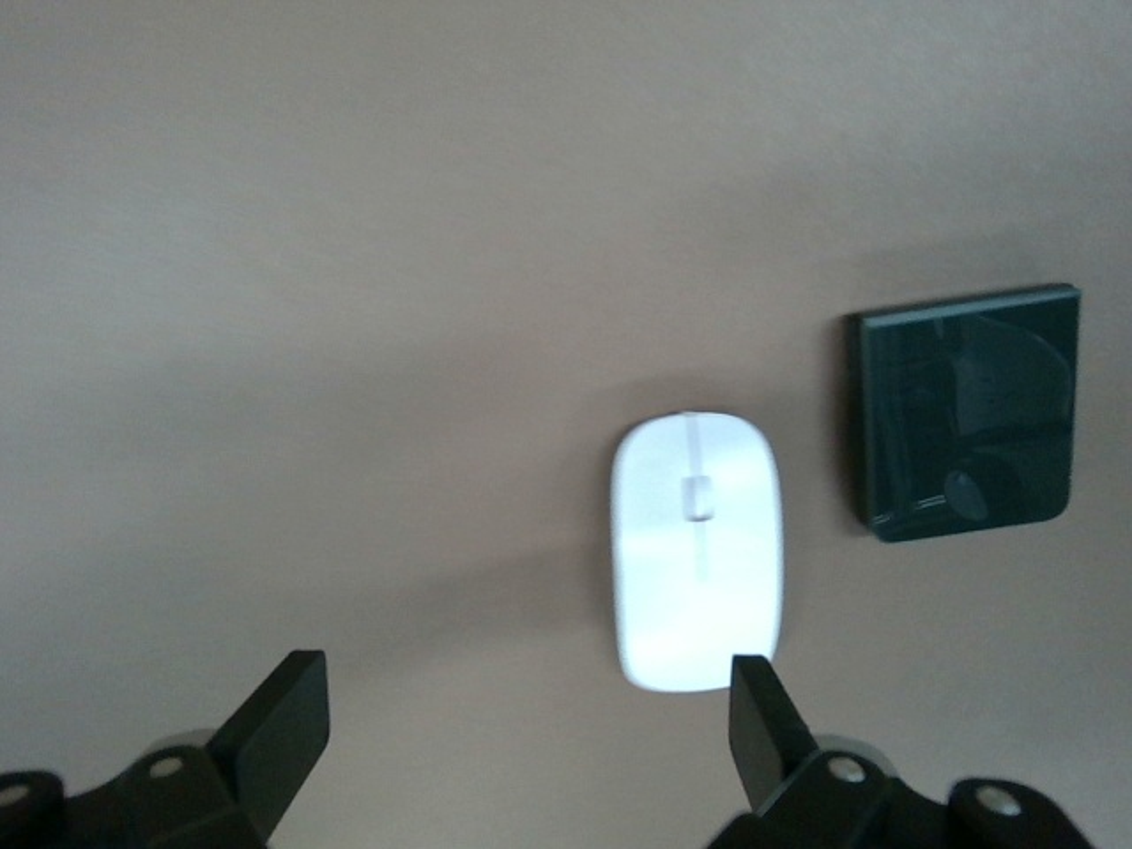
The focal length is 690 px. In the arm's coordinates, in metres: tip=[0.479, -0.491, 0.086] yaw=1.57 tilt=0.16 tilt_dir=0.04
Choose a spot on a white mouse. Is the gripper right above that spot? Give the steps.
White mouse: at (697, 504)
Spot straight below the gripper: (542, 535)
Offset right in the picture ≈ 0.053 m
Offset up in the picture ≈ 0.020 m
Picture right, in the arm's axes = (cos(yaw), sin(yaw)) = (cos(1.57), sin(1.57)) = (0.001, 1.000)
Picture up, in the arm's axes = (-sin(yaw), cos(yaw)) = (-1.000, 0.001)
Move = offset right * picture right + offset up * picture up = 0.053 * (0.001, 1.000) + 0.020 * (-1.000, 0.001) = (-0.020, 0.053) m
New position = tip + move = (0.479, -0.491) + (-0.020, 0.053) = (0.459, -0.438) m
Distance to move = sqrt((-0.020)^2 + 0.053^2) = 0.057 m
Lined up (within 0.02 m)? 0.057 >= 0.02, so no
